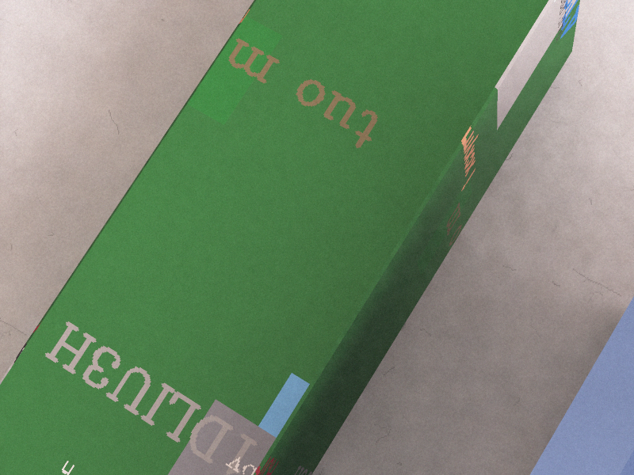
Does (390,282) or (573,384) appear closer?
(390,282)

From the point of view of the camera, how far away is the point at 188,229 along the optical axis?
29.8 centimetres

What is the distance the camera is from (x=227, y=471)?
0.28 metres

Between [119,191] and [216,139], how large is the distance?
84mm

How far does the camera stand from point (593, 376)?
0.743 feet

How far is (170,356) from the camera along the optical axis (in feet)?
0.95

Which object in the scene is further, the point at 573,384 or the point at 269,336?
the point at 573,384

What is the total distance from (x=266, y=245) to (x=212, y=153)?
28 millimetres

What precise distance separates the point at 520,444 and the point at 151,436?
0.11 meters

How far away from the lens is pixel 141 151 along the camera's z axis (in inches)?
14.98

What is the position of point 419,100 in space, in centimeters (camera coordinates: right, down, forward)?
(2.5, -3.4, 29.8)

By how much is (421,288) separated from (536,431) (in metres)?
0.05

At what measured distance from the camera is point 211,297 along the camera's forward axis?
293 millimetres

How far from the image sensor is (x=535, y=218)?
0.36 metres

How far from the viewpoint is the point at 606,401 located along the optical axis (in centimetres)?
22.5

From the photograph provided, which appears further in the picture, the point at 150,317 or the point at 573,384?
the point at 573,384

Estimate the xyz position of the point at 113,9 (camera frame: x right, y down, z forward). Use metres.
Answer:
(-0.065, -0.073, 0.394)

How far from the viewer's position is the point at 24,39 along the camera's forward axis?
0.40 metres

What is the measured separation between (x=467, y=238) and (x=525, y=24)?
0.262 ft

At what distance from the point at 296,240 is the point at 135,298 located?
0.04m

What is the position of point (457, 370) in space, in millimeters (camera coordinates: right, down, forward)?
(40, 38, 350)
